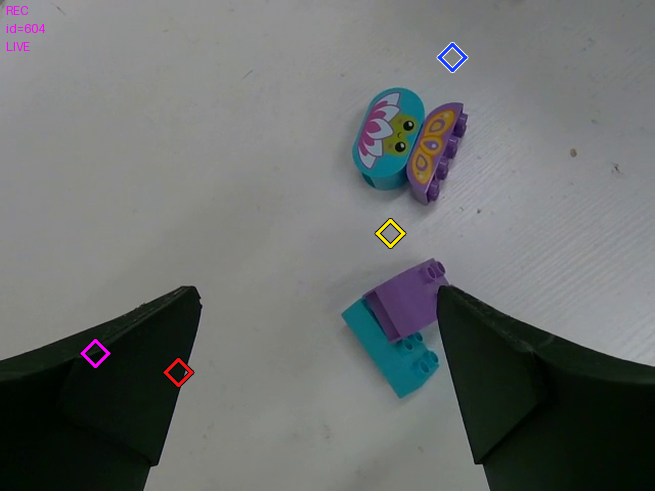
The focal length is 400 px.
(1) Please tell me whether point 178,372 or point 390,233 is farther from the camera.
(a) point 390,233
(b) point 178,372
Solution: a
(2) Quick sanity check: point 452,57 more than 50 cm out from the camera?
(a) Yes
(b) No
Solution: b
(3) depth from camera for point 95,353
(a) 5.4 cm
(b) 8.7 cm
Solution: b
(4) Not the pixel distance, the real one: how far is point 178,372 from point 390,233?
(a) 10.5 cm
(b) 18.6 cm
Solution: b
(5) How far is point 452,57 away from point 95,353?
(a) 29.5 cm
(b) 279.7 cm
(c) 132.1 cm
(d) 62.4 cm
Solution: a
